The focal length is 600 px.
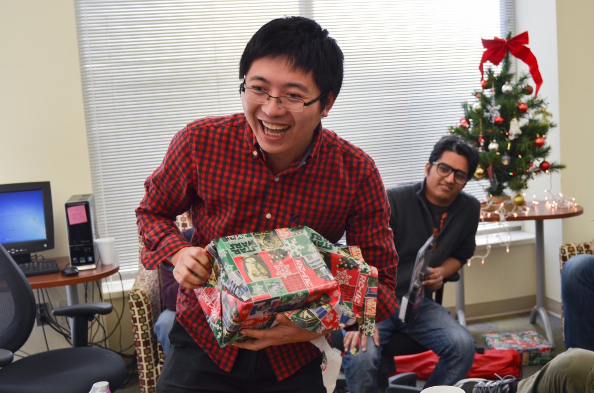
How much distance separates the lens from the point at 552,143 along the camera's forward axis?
13.1 feet

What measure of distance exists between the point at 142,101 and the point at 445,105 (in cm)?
209

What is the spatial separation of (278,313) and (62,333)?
2.58 meters

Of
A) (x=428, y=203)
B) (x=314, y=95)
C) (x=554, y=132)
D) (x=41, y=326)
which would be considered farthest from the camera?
(x=554, y=132)

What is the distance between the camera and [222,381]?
139 centimetres

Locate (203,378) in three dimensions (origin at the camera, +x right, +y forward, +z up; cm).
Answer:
(-22, 139, -42)

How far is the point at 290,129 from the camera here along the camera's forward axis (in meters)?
1.33

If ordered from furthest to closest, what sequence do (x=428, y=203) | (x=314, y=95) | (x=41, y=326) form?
1. (x=41, y=326)
2. (x=428, y=203)
3. (x=314, y=95)

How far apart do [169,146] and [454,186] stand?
5.47 feet

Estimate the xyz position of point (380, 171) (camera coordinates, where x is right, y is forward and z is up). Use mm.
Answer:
(575, 4133, 176)

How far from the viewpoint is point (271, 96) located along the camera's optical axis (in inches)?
51.1

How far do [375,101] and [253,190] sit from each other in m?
2.84

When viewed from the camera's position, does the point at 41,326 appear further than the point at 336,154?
Yes

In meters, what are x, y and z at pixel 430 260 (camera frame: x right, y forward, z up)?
(0.61, 2.76, -0.29)

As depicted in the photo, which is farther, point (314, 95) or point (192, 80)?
point (192, 80)

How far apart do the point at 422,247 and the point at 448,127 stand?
1.24 metres

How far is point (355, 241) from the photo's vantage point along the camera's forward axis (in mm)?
1463

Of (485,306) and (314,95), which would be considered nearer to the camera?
(314,95)

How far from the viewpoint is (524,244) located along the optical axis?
422cm

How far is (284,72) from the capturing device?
4.26 ft

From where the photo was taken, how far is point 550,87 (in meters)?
4.00

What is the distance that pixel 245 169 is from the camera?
1405 mm

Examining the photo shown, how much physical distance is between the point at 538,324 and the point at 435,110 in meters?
1.61
